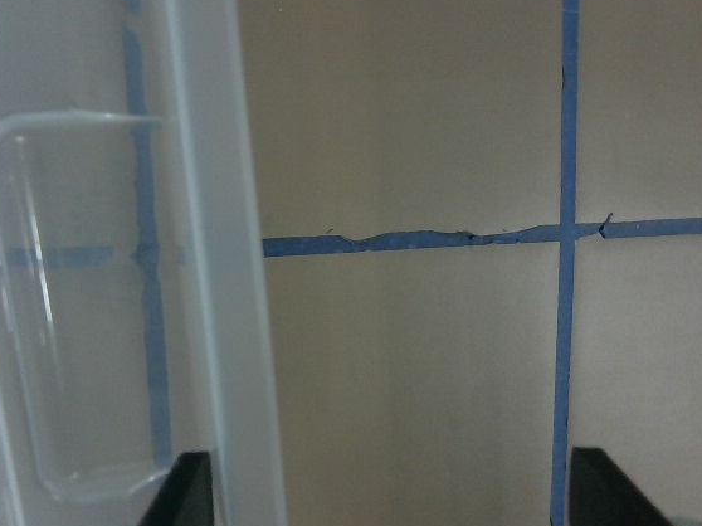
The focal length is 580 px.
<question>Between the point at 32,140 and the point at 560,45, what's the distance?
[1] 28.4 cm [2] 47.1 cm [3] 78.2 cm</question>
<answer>1</answer>
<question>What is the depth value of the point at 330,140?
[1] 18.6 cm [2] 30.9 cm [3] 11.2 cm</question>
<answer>2</answer>
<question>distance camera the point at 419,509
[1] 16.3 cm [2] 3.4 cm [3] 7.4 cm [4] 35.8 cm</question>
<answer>4</answer>
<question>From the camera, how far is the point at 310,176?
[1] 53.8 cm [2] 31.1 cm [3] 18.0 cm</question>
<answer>2</answer>
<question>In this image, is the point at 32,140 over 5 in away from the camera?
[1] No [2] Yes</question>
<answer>2</answer>
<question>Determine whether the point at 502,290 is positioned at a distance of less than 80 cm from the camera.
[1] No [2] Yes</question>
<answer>2</answer>
